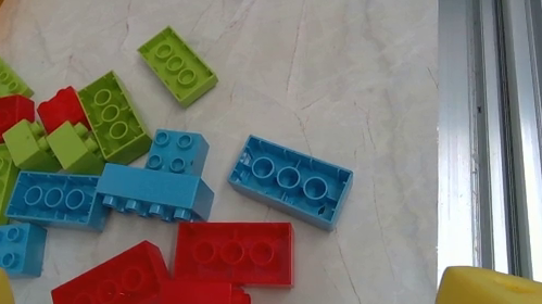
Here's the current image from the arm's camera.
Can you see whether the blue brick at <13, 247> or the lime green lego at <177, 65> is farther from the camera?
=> The lime green lego.
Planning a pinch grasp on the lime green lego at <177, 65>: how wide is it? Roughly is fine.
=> 0.03 metres.
